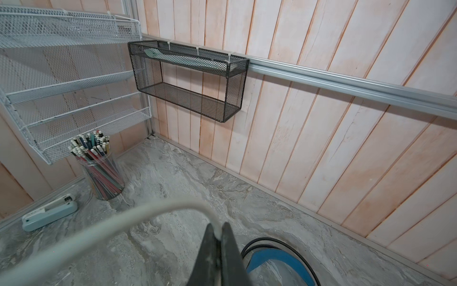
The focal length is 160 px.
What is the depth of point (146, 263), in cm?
37.7
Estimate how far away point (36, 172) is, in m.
0.50
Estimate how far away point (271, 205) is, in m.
0.52
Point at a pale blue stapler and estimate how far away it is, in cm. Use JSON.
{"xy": [62, 206], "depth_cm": 43.5}
